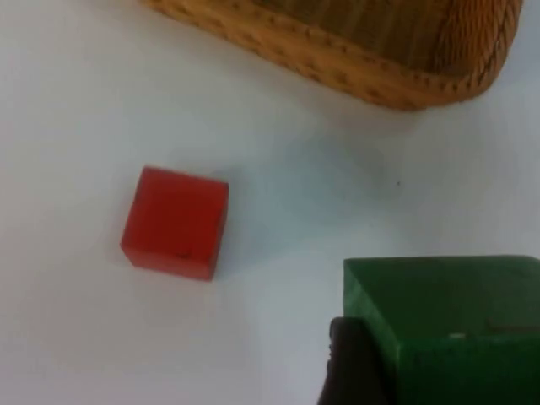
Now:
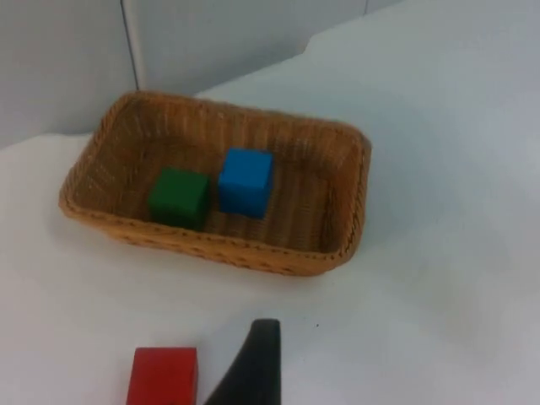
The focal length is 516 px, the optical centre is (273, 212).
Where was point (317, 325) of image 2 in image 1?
[399, 180]
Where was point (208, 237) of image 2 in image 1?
[271, 18]
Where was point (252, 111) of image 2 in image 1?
out of view
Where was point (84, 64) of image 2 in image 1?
out of view
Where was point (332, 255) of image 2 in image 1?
[455, 82]
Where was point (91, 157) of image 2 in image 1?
out of view
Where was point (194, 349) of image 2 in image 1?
[226, 185]
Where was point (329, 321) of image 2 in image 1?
[417, 177]
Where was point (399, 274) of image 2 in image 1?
[529, 130]
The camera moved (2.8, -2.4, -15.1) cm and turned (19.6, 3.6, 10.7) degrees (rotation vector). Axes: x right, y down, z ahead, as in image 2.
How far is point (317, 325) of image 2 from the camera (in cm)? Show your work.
Match in image 1: (399, 180)
Lens distortion: small
Without the rotation = (399, 180) rotated by (-19.6, -3.6, -10.7) degrees = (377, 338)
Disparity in x = 377 - 317 = 60 px
Pixels from centre = 377 - 273 = 104 px
Depth = (focal length * move right - pixels from centre * move ahead) / disparity = (516 * 2.8 - 104 * (-15.1)) / 60 = (1444.8 - (-1570.4)) / 60 = 3015.2 / 60 = 50.3 cm
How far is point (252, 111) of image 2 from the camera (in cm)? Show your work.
Match in image 1: out of view, so can't triangulate
Estimated depth ~ 59.3 cm
